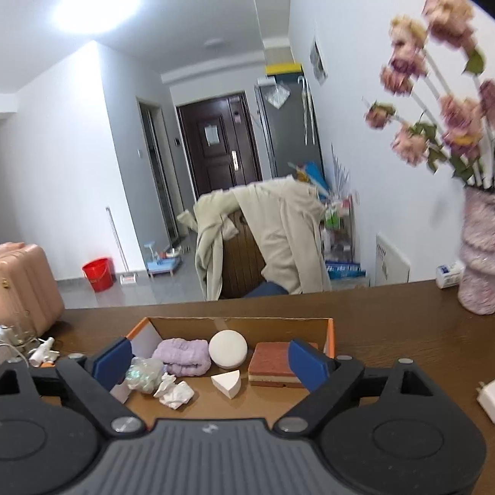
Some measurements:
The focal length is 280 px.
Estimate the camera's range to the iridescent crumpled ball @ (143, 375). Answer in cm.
39.1
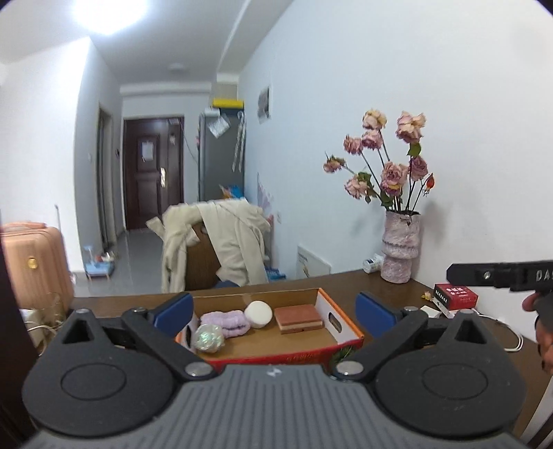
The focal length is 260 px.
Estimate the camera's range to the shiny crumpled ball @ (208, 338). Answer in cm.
44.3
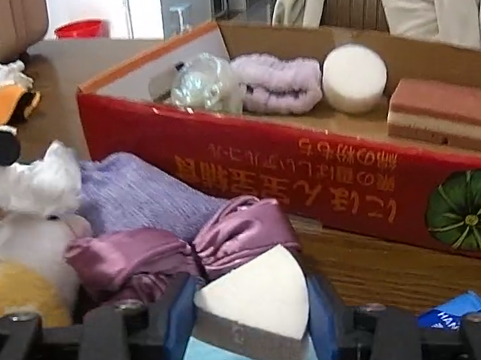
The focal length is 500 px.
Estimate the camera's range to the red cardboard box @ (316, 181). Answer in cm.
29.5
